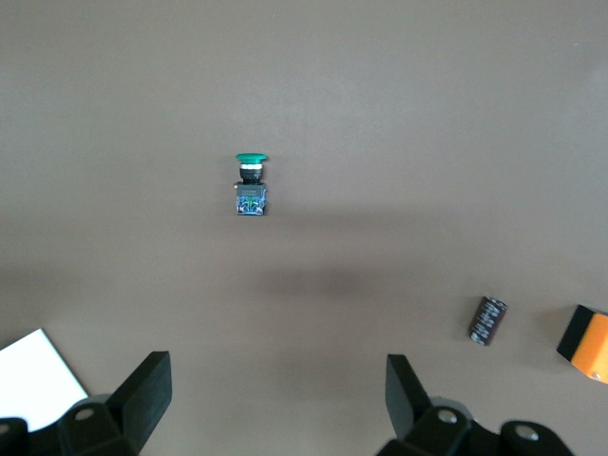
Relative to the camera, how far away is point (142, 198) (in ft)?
1.646

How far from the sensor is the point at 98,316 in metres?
0.538

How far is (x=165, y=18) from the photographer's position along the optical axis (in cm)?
45.6

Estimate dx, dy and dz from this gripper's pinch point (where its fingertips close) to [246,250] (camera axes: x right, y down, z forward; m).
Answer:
(-0.072, -0.031, 0.347)

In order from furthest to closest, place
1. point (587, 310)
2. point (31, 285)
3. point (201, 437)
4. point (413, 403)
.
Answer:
point (201, 437), point (31, 285), point (587, 310), point (413, 403)

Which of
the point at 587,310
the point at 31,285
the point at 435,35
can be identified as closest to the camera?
the point at 435,35

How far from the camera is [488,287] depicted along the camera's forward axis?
1.670ft

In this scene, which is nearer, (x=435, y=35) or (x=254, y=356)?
(x=435, y=35)

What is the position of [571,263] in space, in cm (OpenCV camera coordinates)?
(36.3, 4.7, 49.9)

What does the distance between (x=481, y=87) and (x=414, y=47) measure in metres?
0.098

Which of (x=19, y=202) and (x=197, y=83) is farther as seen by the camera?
(x=19, y=202)

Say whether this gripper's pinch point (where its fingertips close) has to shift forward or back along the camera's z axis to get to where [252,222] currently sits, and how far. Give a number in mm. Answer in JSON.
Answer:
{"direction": "forward", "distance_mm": 339}

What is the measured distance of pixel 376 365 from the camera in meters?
0.538

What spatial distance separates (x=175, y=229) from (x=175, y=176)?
73mm

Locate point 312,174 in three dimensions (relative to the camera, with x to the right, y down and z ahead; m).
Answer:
(0.007, -0.073, 0.488)

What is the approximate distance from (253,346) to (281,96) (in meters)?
0.352

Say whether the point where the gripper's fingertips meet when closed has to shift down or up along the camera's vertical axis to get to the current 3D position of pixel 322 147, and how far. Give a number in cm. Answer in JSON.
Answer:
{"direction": "up", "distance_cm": 16.6}

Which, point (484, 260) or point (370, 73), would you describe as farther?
point (484, 260)

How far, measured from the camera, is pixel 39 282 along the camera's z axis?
53.1cm

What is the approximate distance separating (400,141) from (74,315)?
52.8cm

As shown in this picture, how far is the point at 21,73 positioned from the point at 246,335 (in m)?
0.461

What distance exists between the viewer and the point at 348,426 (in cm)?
55.9

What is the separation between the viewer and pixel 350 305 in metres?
0.521

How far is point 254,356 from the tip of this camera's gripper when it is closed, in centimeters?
40.4

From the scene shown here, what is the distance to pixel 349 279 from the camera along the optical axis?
0.514m

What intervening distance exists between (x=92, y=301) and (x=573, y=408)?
72.7cm

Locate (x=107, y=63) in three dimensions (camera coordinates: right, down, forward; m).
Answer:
(-0.256, -0.214, 0.468)
